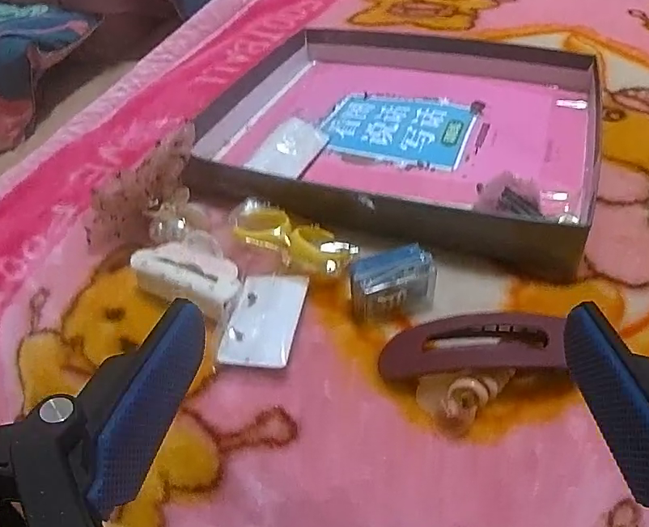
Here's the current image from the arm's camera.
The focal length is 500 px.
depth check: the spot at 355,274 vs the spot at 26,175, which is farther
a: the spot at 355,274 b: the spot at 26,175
b
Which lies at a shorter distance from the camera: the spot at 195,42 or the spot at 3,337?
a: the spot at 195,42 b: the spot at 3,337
b
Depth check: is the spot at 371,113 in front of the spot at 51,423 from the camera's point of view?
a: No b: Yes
a
